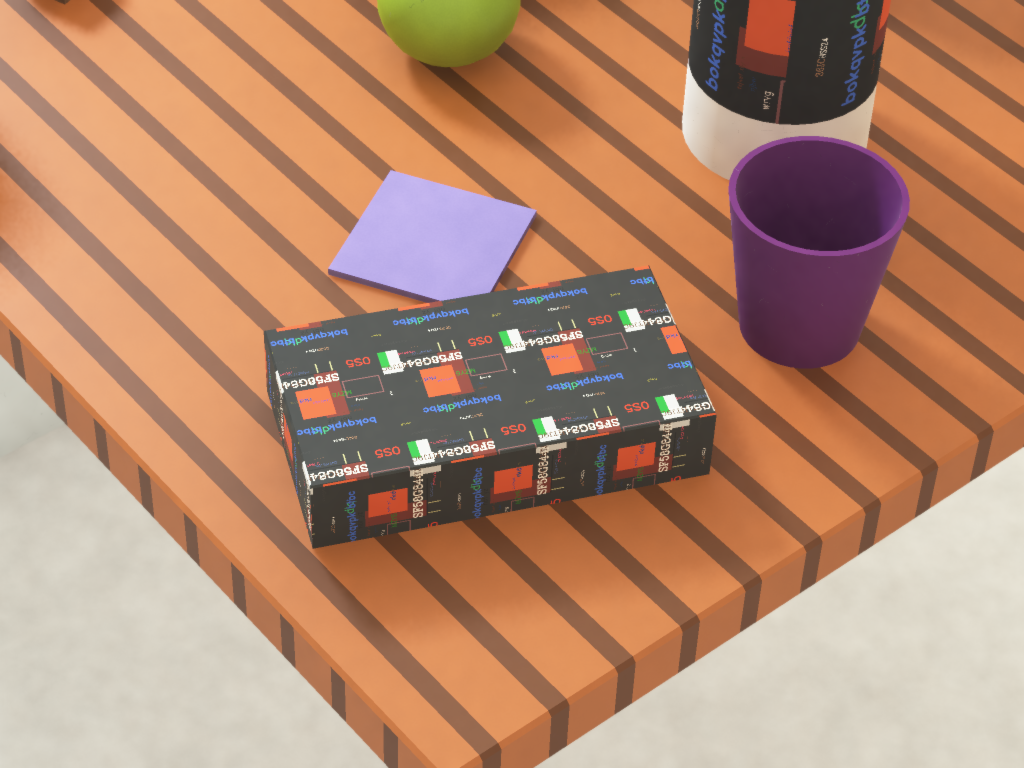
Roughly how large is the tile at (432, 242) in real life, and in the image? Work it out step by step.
Physical span ≈ 7.2 cm
Edge pixels: (357, 222), (508, 263)
Span in the image = √((508 − 357)² + (263 − 222)²) = 156 px
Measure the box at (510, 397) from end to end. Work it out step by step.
Physical span ≈ 17.1 cm
Edge pixels: (282, 440), (693, 363)
Span in the image = √((693 − 282)² + (440 − 363)²) = 418 px
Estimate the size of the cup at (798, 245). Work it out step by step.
Physical span ≈ 9.7 cm
Edge pixels: (757, 352), (840, 140)
Span in the image = √((840 − 757)² + (352 − 140)²) = 228 px
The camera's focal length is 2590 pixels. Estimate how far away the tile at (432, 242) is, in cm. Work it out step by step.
Distance = focal length × physical span / span in the image = 2590 × 7.2 / 156 = 119.5 cm
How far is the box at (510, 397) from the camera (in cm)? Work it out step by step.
Distance = focal length × physical span / span in the image = 2590 × 17.1 / 418 = 106.0 cm
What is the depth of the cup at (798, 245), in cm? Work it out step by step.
Distance = focal length × physical span / span in the image = 2590 × 9.7 / 228 = 110.2 cm
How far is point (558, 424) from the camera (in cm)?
103.6
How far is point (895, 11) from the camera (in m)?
1.292
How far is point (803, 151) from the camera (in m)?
1.106
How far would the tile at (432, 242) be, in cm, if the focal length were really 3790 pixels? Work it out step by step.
Distance = focal length × physical span / span in the image = 3790 × 7.2 / 156 = 174.9 cm
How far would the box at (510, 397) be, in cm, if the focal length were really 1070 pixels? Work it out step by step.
Distance = focal length × physical span / span in the image = 1070 × 17.1 / 418 = 43.8 cm
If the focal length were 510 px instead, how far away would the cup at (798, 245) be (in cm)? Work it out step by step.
Distance = focal length × physical span / span in the image = 510 × 9.7 / 228 = 21.7 cm
